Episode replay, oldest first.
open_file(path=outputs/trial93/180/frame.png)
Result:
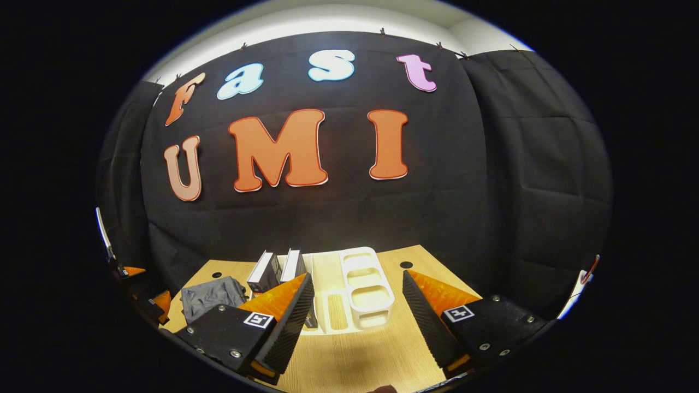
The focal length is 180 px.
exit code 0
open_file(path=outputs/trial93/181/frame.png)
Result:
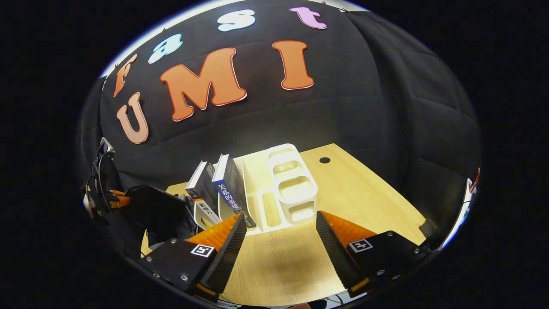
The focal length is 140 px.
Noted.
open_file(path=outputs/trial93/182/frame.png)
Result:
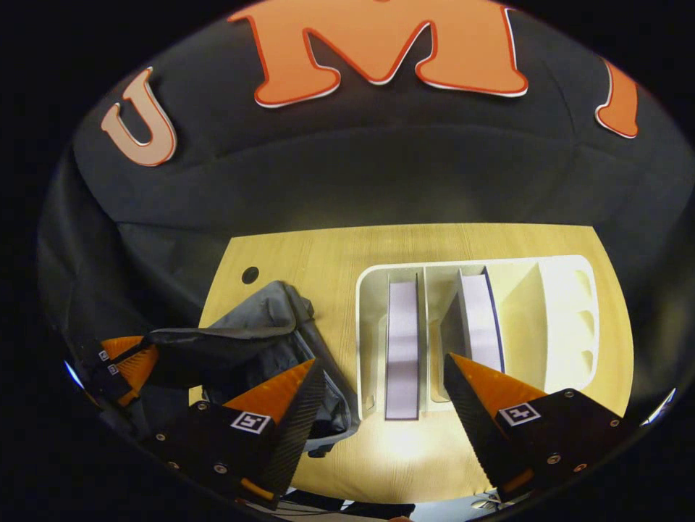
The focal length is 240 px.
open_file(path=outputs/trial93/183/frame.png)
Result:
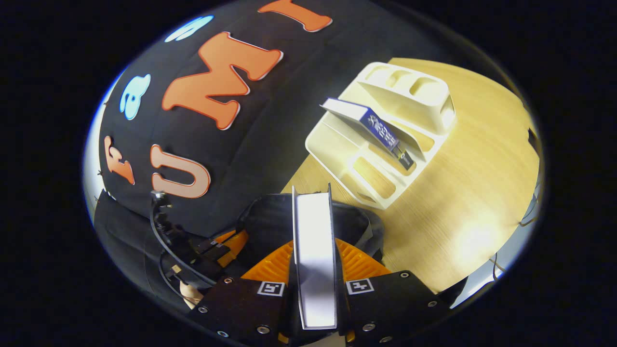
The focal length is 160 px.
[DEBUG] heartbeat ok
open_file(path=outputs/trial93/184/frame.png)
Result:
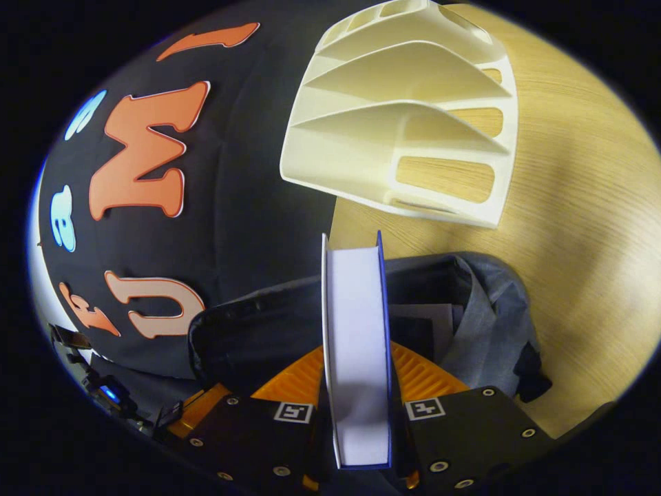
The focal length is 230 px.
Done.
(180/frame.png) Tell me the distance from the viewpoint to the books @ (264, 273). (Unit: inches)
about 12.6 inches

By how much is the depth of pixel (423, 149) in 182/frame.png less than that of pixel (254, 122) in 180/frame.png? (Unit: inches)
7.3 inches

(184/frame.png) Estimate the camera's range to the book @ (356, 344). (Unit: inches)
about 3.7 inches

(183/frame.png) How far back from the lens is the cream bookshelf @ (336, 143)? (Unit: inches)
about 18.0 inches

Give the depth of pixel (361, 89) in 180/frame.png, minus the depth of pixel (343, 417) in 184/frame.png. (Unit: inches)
18.4 inches

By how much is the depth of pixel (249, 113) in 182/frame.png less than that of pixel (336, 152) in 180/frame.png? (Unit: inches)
12.8 inches

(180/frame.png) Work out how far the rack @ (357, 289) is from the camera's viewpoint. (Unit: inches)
about 15.0 inches

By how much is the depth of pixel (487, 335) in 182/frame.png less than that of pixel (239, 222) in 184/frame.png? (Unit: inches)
14.0 inches

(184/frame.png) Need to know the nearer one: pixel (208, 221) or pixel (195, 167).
pixel (195, 167)

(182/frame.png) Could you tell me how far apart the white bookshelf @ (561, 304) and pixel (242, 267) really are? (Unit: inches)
about 28.1 inches

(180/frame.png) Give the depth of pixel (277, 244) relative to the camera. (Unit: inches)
about 26.8 inches

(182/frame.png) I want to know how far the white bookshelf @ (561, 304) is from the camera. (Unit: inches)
about 8.5 inches

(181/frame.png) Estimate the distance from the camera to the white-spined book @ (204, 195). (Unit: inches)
about 11.9 inches

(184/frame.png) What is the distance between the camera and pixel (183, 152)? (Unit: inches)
about 14.1 inches

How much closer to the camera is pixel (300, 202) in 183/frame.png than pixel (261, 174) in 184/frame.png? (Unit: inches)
12.8 inches

